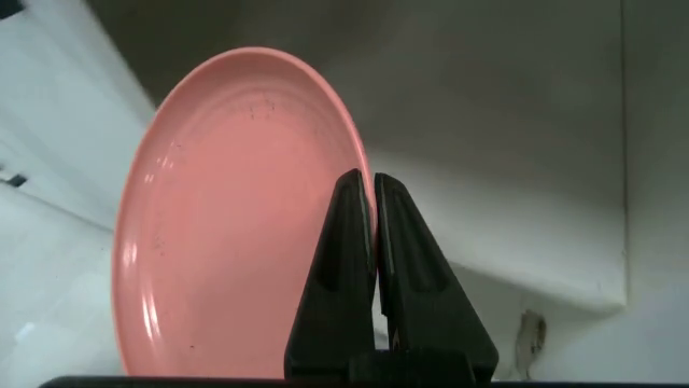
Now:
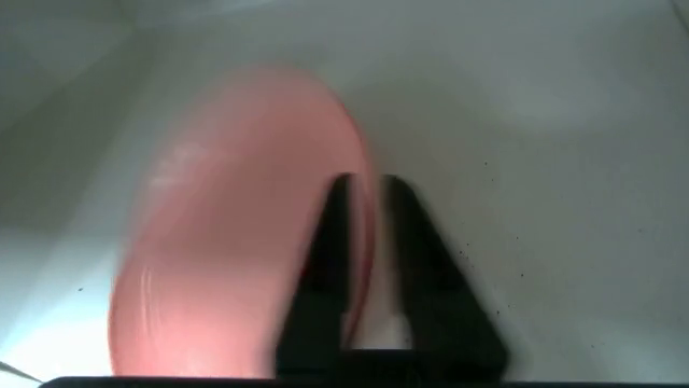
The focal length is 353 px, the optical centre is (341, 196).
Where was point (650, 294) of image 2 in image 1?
[559, 187]
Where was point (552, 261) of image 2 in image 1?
[522, 170]
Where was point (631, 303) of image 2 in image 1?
[550, 189]
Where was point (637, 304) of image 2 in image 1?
[553, 189]
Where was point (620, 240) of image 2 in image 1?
[554, 166]
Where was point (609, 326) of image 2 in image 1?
[539, 195]
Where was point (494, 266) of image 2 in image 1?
[495, 168]
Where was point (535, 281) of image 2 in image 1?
[513, 176]
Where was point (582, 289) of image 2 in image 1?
[532, 182]
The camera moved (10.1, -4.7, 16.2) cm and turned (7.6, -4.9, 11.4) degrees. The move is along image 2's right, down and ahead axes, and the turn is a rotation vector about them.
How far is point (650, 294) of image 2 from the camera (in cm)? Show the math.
Same point in image 1: (559, 187)
Lens distortion: small
Without the rotation = (559, 187) rotated by (-7.6, 4.9, -11.4) degrees = (600, 186)
Disparity in y = 186 − 294 = -108 px
Pixels from centre = 186 − 196 = -10 px
Depth = (focal length × move down − pixels from centre × move ahead) ÷ disparity = (353 × (-4.7) − (-10) × 16.2) ÷ (-108) = (-1659.1 − (-162)) ÷ (-108) = -1497.1 ÷ (-108) = 13.9 cm
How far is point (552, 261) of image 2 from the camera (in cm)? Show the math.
Same point in image 1: (522, 170)
Lens distortion: small
Without the rotation = (522, 170) rotated by (-7.6, 4.9, -11.4) degrees = (556, 177)
Disparity in y = 177 − 261 = -84 px
Pixels from centre = 177 − 196 = -19 px
Depth = (focal length × move down − pixels from centre × move ahead) ÷ disparity = (353 × (-4.7) − (-19) × 16.2) ÷ (-84) = (-1659.1 − (-307.8)) ÷ (-84) = -1351.3 ÷ (-84) = 16.1 cm
